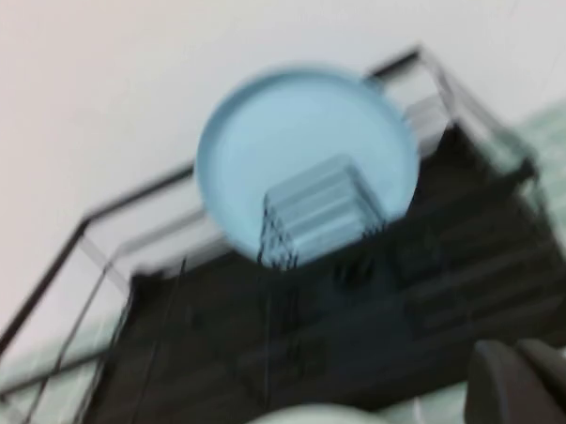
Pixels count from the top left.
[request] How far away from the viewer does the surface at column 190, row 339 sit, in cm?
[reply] 55.9
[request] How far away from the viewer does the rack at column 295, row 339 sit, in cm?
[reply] 46.8
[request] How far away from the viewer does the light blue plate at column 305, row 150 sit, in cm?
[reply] 50.8
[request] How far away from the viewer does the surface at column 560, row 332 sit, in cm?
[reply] 36.3
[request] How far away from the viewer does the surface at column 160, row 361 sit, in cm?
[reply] 55.3
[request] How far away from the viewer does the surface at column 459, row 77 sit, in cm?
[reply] 57.7
